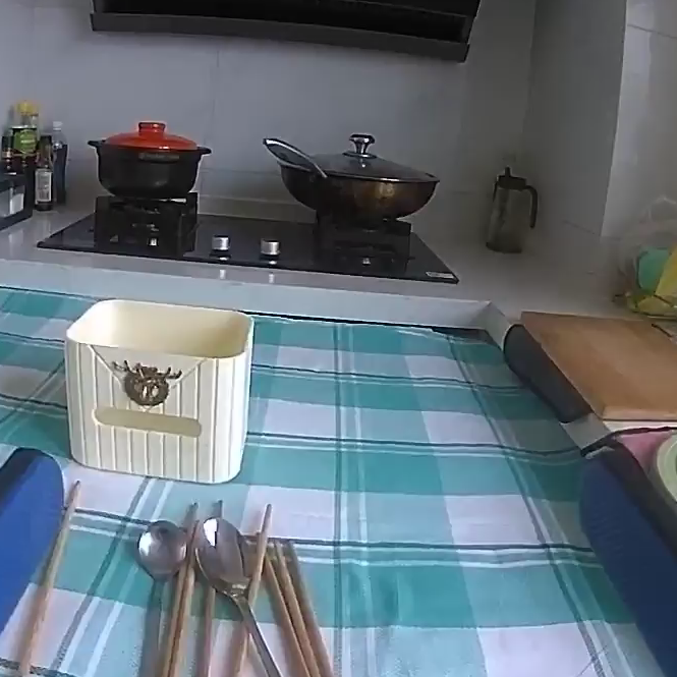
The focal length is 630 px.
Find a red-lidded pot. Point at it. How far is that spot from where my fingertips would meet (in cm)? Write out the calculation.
Where the fingertips would meet: at (323, 438), depth: about 12.9 cm
Red-lidded pot: at (152, 162), depth: about 115.6 cm
Ahead = object depth - fingertip depth = 115.6 - 12.9 = 102.7 cm
Right of the fingertips: about -31.8 cm
Down from the fingertips: about -23.5 cm
Total distance = sqrt(ahead^2 + right^2 + down^2) = sqrt(102.7^2 + (-31.8)^2 + (-23.5)^2) = 110.0 cm
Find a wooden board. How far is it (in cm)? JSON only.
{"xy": [626, 369], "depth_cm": 67.5}
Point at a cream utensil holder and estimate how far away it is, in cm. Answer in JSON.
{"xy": [157, 378], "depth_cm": 50.4}
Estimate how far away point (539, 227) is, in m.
1.353
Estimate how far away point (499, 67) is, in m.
1.466
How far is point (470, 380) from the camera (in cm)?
81.4
